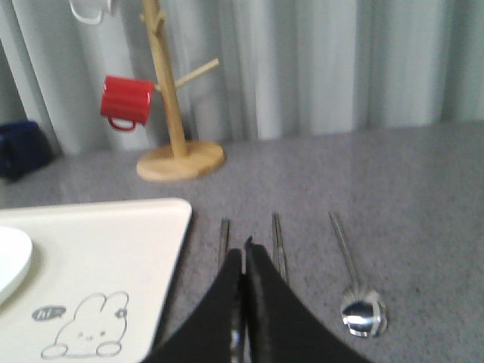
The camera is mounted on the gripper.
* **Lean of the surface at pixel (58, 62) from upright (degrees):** 2°
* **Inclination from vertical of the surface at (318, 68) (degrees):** 2°
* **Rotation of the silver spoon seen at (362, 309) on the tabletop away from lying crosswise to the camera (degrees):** 82°
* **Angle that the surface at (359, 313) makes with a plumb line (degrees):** 88°
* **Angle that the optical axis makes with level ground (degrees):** 28°
